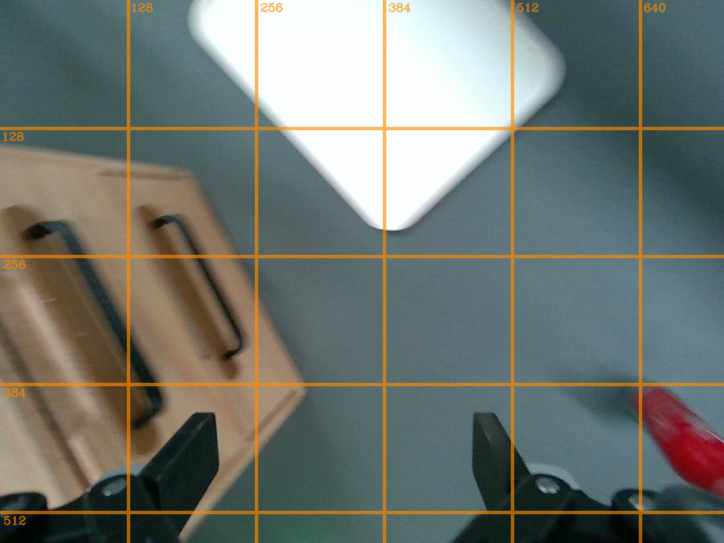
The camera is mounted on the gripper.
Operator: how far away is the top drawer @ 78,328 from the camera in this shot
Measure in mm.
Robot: ~318 millimeters
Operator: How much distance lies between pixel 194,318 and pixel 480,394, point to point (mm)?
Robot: ~352 millimeters
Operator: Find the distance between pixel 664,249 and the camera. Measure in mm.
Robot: ~475 millimeters
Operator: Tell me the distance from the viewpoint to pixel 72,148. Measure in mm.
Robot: ~623 millimeters
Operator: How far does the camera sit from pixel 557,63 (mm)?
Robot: ~470 millimeters
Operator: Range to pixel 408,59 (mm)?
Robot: ~503 millimeters
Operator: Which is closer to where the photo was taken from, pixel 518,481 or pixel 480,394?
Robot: Pixel 518,481
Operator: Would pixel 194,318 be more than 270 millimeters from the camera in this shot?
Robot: Yes
